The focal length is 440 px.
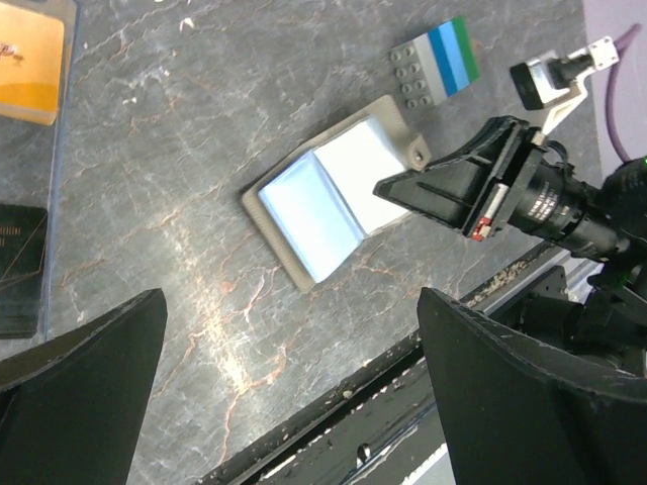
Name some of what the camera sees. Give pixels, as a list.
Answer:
- clear plastic tray [63, 130]

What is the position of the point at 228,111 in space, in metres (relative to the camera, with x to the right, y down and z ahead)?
(-0.074, -0.101, 0.335)

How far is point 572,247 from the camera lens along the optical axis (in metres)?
0.375

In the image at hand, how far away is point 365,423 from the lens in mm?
440

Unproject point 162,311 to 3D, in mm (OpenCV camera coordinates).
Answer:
(-54, 23, 142)

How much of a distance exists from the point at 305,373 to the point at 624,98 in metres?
0.619

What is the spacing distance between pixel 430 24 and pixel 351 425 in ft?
1.357

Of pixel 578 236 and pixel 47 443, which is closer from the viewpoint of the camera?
pixel 47 443

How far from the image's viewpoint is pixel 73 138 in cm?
27.4

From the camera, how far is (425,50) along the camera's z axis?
41.1 cm

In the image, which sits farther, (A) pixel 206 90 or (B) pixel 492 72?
(B) pixel 492 72

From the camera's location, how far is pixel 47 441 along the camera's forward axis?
75mm

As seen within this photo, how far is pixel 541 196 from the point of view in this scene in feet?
1.166

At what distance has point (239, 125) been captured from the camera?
0.341 metres

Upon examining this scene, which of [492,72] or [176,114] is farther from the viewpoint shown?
[492,72]

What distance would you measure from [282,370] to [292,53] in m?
0.270

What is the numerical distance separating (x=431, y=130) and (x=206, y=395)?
340 millimetres

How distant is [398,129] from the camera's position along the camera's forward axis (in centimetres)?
37.1
